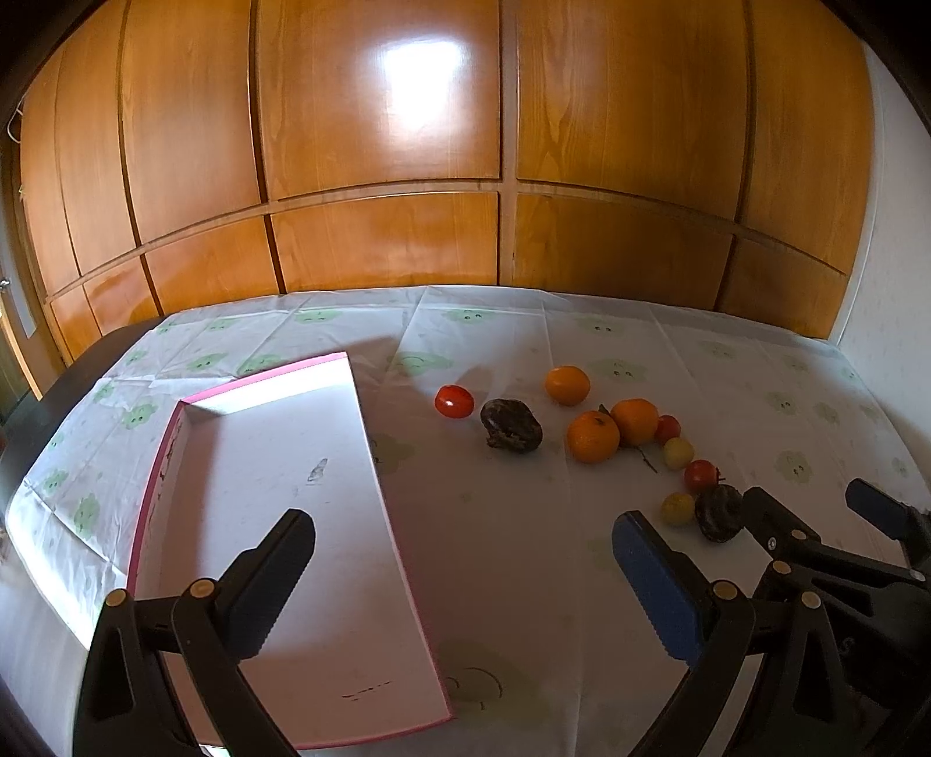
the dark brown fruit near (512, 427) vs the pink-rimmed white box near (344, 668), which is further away It would be the dark brown fruit.
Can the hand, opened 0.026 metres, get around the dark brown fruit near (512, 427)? no
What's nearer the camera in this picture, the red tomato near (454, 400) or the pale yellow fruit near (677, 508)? Looks like the pale yellow fruit.
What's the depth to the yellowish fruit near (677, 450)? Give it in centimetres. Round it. It's about 24 centimetres away.
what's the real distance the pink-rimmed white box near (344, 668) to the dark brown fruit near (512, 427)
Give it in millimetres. approx 185 millimetres
